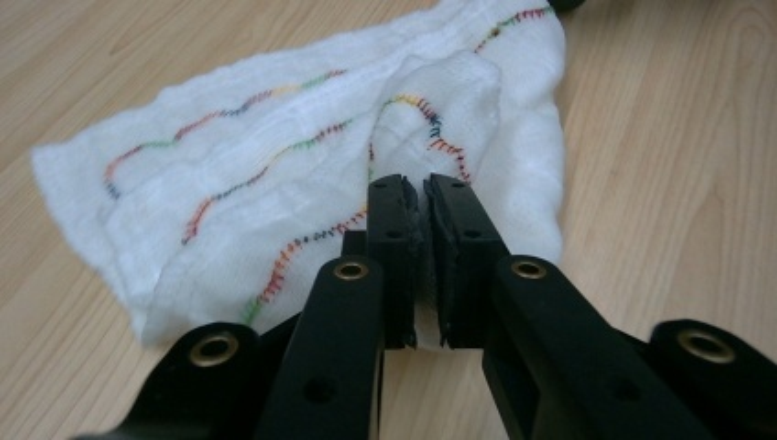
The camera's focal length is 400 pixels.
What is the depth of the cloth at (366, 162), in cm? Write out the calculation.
Real size ≈ 21.2 cm
Endpoints: (65, 235), (558, 116)
Apparent size = √((558 - 65)² + (235 - 116)²) = 507 px
Depth = focal length · real size / apparent size = 400 · 21.2 / 507 = 16.7 cm
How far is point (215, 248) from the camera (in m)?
0.122
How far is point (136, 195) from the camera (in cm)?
16.3
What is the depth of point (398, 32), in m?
0.201
